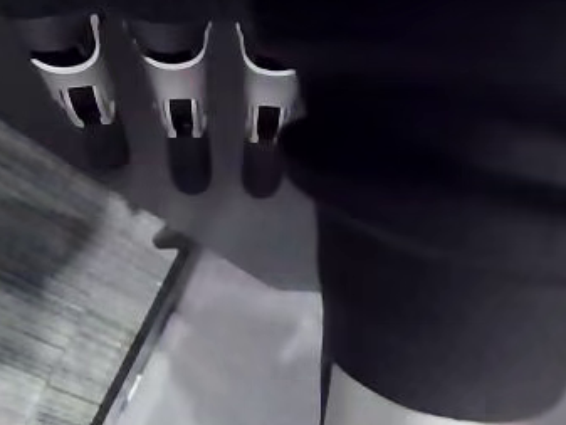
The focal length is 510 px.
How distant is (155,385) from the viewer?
55.4 cm

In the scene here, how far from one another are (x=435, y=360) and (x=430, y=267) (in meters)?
0.013

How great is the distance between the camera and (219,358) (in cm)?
47.7

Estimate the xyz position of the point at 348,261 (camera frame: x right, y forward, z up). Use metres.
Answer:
(0.008, 0.061, -0.006)

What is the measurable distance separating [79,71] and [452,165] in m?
0.095

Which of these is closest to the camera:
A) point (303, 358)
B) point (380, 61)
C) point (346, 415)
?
point (380, 61)

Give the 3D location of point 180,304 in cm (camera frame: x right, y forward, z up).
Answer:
(-12.9, 62.0, -11.7)

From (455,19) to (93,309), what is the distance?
2.177 ft

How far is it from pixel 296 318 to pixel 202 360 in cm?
14.5

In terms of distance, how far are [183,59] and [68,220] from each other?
1.895ft

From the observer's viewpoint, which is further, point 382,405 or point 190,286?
point 190,286

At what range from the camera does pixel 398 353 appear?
6.1 cm

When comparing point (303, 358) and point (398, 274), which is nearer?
point (398, 274)

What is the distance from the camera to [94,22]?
102 mm

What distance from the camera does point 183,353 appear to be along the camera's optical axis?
1.784 feet

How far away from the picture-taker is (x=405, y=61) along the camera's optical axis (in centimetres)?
4.6

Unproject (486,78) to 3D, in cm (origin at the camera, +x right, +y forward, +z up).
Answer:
(1.7, 4.3, 1.1)

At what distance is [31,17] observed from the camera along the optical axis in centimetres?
8.3

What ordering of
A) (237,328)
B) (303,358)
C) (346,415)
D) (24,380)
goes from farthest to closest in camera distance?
(24,380) → (237,328) → (303,358) → (346,415)

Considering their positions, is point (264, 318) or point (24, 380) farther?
point (24, 380)

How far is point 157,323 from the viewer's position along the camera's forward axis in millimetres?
635

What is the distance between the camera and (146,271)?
0.681m
